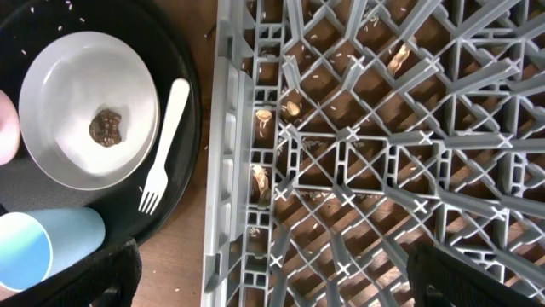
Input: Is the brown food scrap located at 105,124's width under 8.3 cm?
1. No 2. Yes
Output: 2
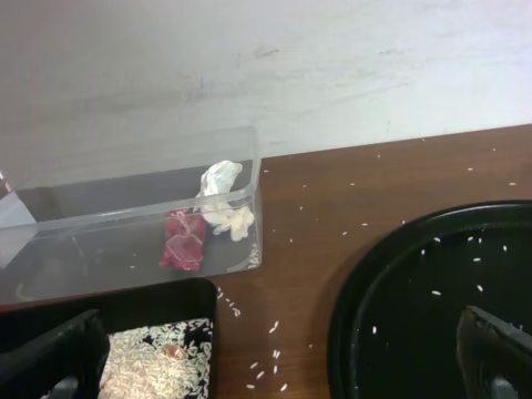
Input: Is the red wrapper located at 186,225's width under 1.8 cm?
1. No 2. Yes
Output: 1
